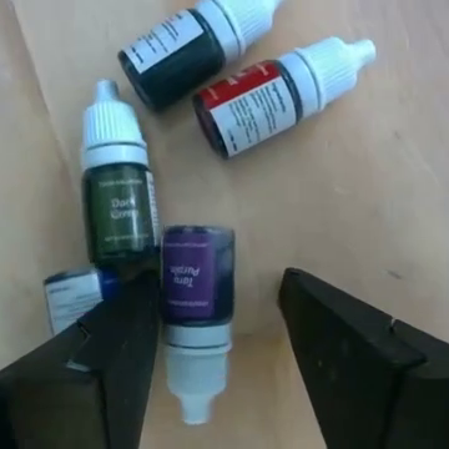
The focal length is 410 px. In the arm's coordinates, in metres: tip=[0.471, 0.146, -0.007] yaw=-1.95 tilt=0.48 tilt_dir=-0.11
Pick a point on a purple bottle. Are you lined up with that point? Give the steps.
Purple bottle: at (195, 281)
Going straight down, the gripper lands at: (232, 292)
Offset right in the image ≈ -0.008 m
Offset up in the image ≈ 0.003 m
Image right, in the arm's axes = (cos(yaw), sin(yaw)) = (cos(-1.95), sin(-1.95)) = (-0.370, -0.929)
Image up, in the arm's axes = (-sin(yaw), cos(yaw)) = (0.929, -0.370)
Move = offset right × image right + offset up × image up = -0.008 × (-0.370, -0.929) + 0.003 × (0.929, -0.370) = (0.006, 0.006) m
New position = tip + move = (0.471, 0.146) + (0.006, 0.006) = (0.477, 0.152) m
Distance to move = √(0.006² + 0.006²) = 0.008 m
Lined up (within 0.02 m)? 0.008 < 0.02, so yes
